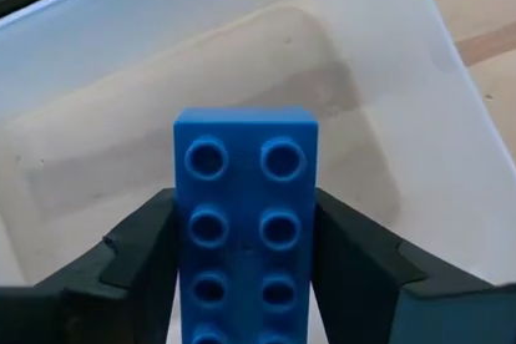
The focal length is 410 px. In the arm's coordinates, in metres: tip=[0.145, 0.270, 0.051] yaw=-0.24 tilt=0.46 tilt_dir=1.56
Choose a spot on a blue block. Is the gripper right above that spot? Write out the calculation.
Blue block: at (243, 224)
Spot straight below the gripper: (243, 209)
Error right in the picture ≈ 0.000 m
Error up in the picture ≈ -0.002 m
Picture right, in the arm's axes = (cos(yaw), sin(yaw)) = (cos(-0.24), sin(-0.24)) = (0.971, -0.238)
Picture up, in the arm's axes = (-sin(yaw), cos(yaw)) = (0.238, 0.971)
Move = error right × picture right + error up × picture up = 0.000 × (0.971, -0.238) + (-0.002) × (0.238, 0.971) = (0.000, -0.002) m
Target = tip + move = (0.145, 0.270) + (0.000, -0.002) = (0.145, 0.268) m
Length of the move = √(0.000² + (-0.002)²) = 0.002 m
Lined up (within 0.02 m)? 0.002 < 0.02, so yes
